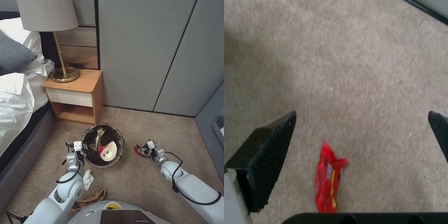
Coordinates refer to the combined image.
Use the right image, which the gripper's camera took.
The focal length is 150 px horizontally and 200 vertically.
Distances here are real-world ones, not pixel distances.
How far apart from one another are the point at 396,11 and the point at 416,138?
31.5 centimetres

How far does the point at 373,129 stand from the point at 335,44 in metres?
0.17

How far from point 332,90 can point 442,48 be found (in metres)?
0.32

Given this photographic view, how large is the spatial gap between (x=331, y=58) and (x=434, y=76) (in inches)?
9.13

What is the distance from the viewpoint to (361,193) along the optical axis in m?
0.20

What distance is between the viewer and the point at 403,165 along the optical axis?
8.75 inches

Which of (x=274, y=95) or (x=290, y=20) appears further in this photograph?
(x=290, y=20)

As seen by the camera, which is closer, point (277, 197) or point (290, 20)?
point (277, 197)

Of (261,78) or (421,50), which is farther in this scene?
(421,50)

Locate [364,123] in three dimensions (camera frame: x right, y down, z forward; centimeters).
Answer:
(4.9, 1.5, 24.8)

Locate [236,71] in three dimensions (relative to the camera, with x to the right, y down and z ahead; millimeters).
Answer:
(-171, -52, 274)

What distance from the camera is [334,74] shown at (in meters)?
0.29

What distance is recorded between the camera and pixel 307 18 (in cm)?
36.0

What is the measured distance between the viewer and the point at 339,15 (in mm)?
381

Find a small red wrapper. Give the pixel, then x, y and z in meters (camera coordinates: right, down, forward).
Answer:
(329, 182), at (-0.008, 0.069, 0.199)

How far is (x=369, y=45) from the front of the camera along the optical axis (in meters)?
0.34

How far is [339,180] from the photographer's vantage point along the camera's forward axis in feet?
0.68

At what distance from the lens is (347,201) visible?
196 millimetres
